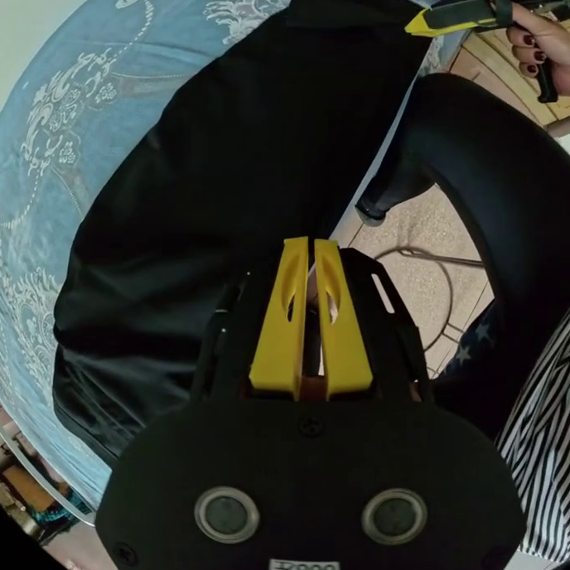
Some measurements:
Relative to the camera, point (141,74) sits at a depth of 250 millimeters.
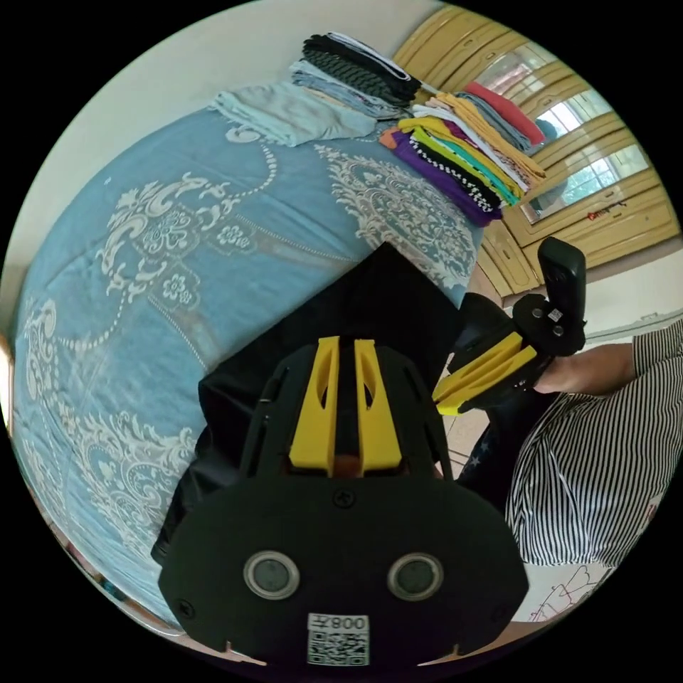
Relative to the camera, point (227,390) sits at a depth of 248 millimeters.
